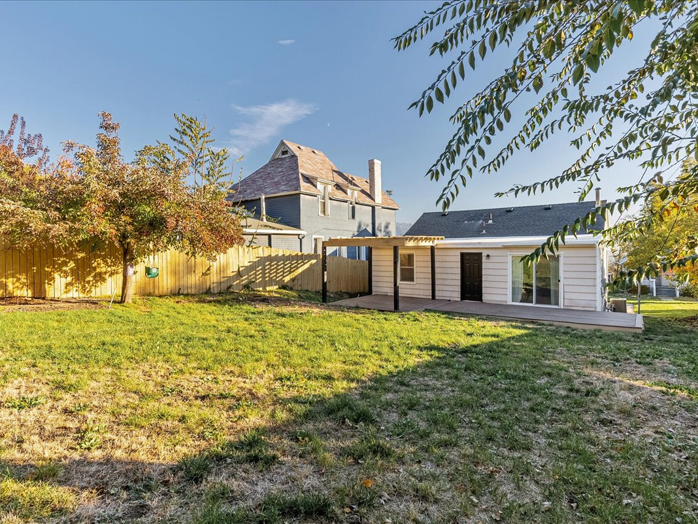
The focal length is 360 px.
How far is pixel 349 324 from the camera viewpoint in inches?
332

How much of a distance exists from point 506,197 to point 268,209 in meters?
17.5

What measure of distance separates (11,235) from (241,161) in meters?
8.15

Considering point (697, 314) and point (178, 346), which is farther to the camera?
point (697, 314)

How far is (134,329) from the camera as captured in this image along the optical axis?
688 cm

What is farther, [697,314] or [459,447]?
[697,314]

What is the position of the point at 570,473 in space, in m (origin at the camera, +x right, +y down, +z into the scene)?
(1.65, 1.58, 2.78)

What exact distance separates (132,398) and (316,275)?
1193 centimetres

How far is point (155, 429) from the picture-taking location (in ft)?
10.6

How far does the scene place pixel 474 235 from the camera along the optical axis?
671 inches

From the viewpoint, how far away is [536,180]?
2811 millimetres

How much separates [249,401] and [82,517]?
1.92m

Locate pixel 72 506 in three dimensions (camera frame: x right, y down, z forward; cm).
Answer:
(-174, 153, 219)

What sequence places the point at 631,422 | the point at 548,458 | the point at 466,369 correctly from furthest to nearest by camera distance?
the point at 466,369 > the point at 631,422 > the point at 548,458

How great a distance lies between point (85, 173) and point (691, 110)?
9886 mm

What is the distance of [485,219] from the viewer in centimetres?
1815

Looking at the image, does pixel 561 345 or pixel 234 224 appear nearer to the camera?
pixel 561 345

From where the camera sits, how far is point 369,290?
1530 cm

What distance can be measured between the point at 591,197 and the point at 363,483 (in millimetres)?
20224

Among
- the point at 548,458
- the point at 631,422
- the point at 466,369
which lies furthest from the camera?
the point at 466,369

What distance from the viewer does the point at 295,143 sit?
71.8 ft

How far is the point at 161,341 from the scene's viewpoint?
6143 millimetres

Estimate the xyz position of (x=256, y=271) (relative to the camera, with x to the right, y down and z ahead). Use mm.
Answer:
(-3531, 346, 13564)
